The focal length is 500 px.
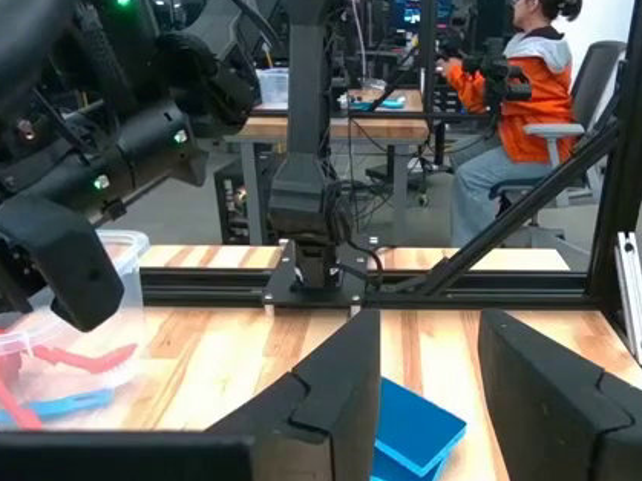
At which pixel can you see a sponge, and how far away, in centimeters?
[412, 437], 38.8 centimeters

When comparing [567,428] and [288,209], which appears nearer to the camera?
[567,428]

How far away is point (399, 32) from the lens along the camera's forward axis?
3.155 metres

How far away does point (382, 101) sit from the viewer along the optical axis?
200.2cm

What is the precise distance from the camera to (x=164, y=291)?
0.674 meters

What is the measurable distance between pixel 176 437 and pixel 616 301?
650 millimetres

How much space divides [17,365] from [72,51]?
0.209 meters

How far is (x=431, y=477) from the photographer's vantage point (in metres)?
0.368

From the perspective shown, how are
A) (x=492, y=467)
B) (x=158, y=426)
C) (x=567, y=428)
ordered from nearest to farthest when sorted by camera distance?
(x=567, y=428), (x=492, y=467), (x=158, y=426)

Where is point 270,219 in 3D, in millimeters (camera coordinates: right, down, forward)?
(-55, -23, 580)

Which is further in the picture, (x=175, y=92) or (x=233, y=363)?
(x=233, y=363)

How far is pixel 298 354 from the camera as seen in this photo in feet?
1.810

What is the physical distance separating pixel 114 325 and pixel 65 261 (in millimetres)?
237

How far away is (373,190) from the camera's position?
2.754 metres

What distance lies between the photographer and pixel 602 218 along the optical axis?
552 millimetres

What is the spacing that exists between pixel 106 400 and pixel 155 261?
1.065 ft

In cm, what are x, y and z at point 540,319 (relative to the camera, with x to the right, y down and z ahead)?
(27.0, 9.7, 57.9)

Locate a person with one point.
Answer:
(515, 100)

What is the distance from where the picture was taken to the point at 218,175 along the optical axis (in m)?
2.558
